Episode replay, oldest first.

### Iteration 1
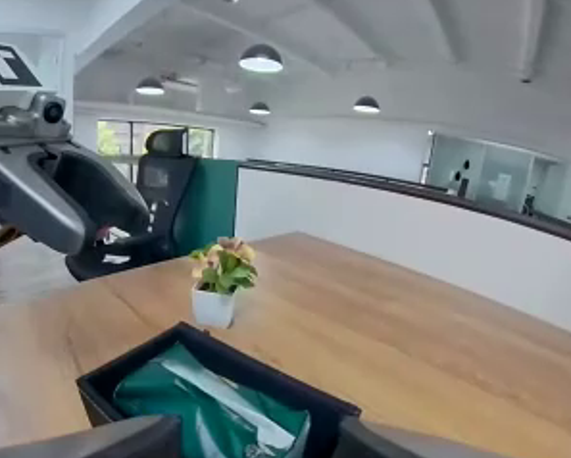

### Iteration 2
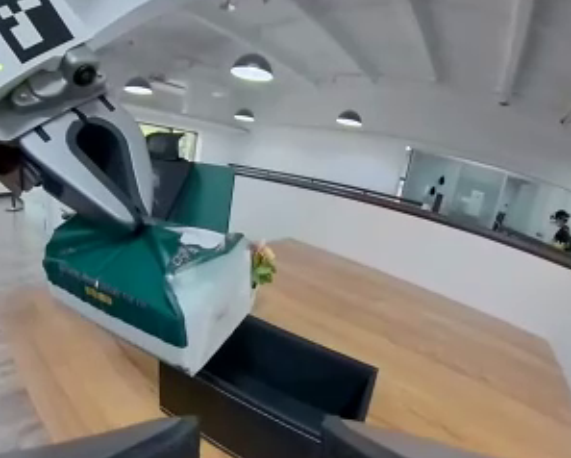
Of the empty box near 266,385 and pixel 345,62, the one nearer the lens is the empty box near 266,385.
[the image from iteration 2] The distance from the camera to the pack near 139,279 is 168 millimeters.
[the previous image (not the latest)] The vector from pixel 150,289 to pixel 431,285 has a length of 739 millimeters.
